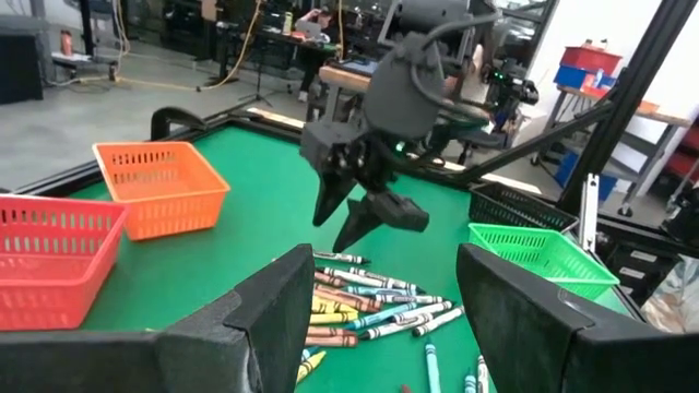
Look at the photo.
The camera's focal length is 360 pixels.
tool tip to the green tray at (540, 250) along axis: 13 inches
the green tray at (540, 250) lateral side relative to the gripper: right
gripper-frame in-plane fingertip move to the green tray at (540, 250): 10 inches to the right, then 7 inches down
